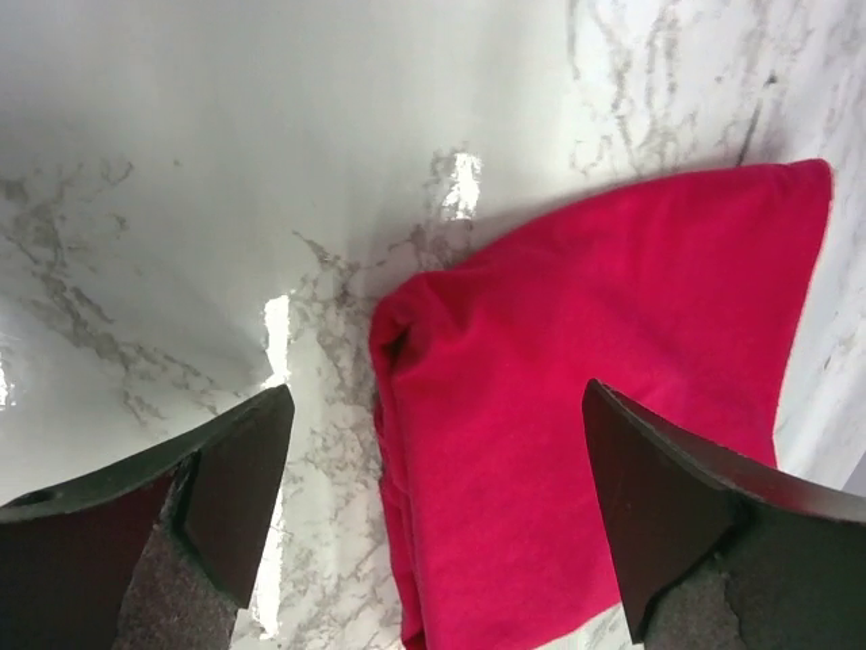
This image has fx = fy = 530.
[INFO] measured fingertip distance to the red cloth at pixel (659, 290): 4.6 inches.
